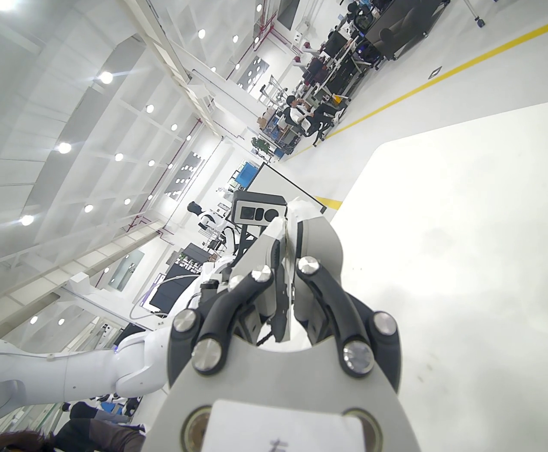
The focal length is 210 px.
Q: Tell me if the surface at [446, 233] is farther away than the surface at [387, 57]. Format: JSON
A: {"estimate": false}
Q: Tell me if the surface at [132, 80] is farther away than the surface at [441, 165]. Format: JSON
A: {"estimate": true}
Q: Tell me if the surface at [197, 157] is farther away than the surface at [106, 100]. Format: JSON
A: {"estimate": true}
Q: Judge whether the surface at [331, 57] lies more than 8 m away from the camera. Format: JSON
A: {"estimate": false}
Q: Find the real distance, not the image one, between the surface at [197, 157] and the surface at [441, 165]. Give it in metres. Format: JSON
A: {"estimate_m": 6.82}
